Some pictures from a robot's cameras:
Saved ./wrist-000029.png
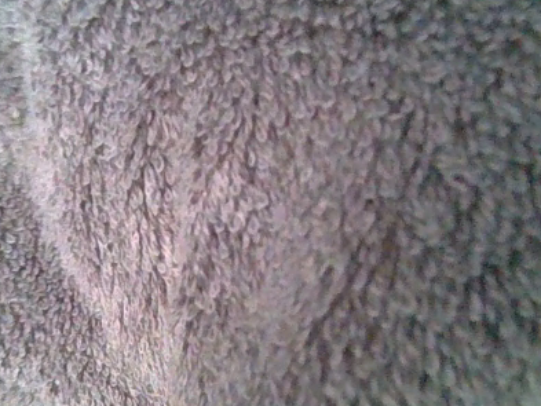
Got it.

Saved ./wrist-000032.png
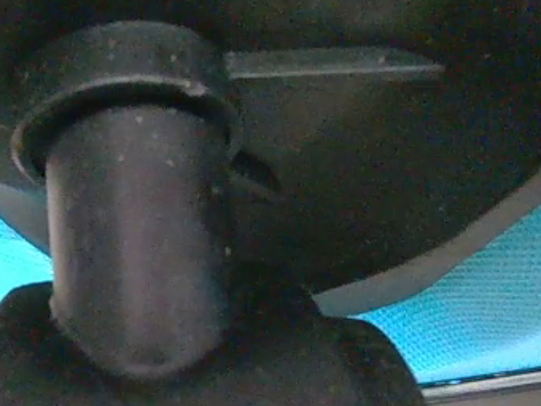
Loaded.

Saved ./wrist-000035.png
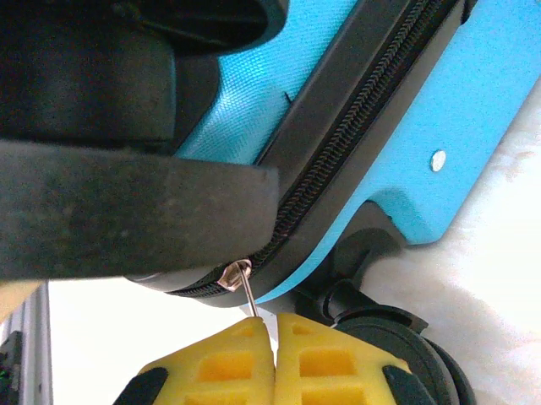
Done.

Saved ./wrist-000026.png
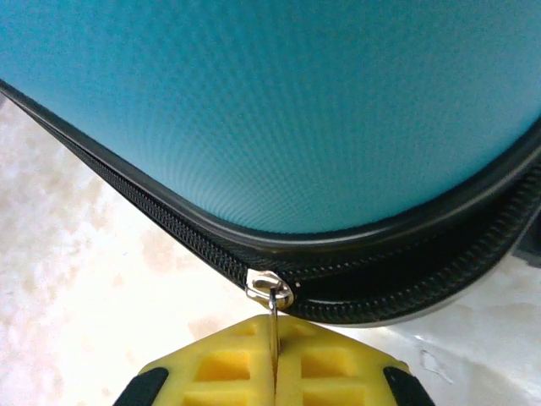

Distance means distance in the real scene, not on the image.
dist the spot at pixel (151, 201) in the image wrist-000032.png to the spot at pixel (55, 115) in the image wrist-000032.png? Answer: 13 mm
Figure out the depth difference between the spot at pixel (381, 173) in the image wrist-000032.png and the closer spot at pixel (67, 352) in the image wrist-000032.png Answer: 25 mm
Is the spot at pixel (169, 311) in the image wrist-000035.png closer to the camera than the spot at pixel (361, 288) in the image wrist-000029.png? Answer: no
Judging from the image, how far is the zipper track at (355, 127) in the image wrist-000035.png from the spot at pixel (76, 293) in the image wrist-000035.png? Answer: 453 mm
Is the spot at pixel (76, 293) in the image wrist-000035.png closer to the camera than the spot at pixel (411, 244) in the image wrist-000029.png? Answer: no
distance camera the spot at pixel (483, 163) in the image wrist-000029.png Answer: 66 mm
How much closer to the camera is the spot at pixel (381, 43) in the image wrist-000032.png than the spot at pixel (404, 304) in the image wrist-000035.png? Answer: 107 mm
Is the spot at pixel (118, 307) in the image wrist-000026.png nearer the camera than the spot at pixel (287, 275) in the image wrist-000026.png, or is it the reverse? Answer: the spot at pixel (287, 275) in the image wrist-000026.png
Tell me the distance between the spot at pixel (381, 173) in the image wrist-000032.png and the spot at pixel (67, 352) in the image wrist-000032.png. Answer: 47 mm
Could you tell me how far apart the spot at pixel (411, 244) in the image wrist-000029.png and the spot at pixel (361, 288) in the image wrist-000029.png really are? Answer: 8 mm
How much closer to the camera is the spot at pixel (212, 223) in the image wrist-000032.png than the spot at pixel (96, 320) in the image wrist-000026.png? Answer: 198 mm
